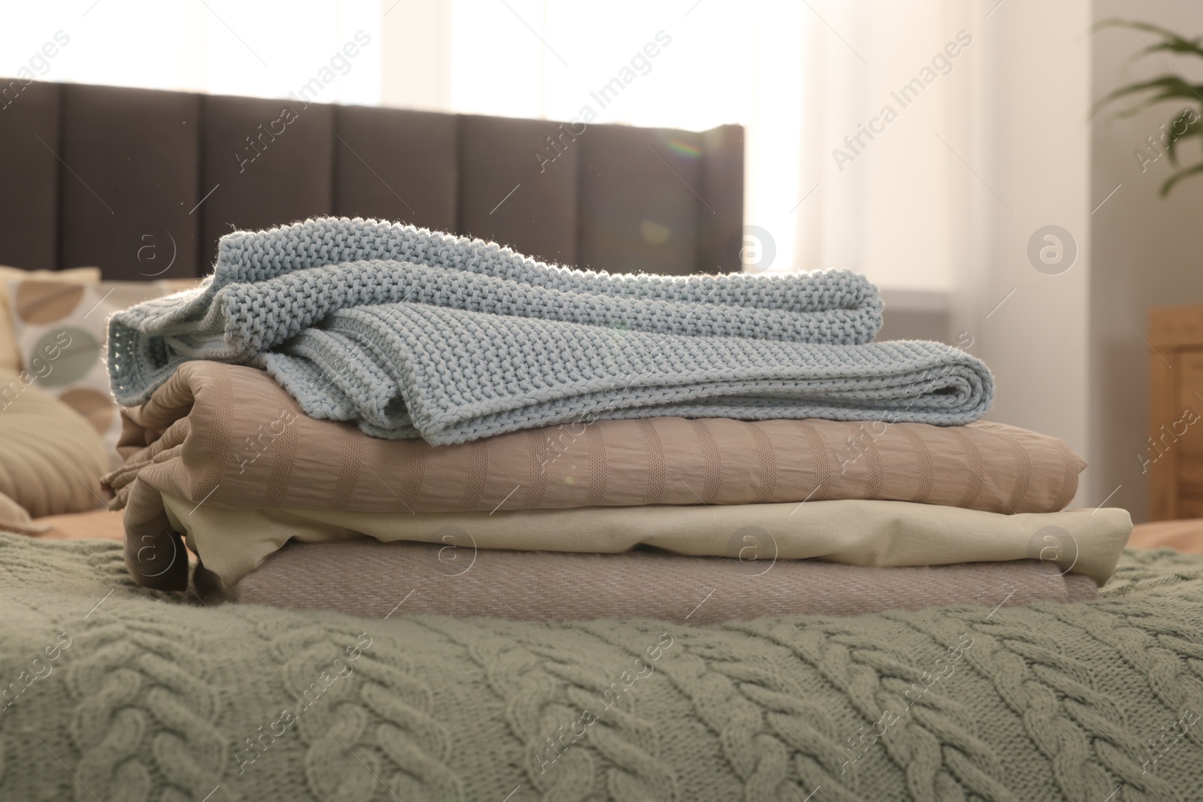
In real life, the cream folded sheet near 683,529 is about 44.2 centimetres long.
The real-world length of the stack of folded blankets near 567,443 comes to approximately 45.0 centimetres.
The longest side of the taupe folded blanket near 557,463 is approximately 41.2 centimetres.
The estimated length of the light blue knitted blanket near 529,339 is 39.7 centimetres.
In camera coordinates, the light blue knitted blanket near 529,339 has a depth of 54.2 centimetres.
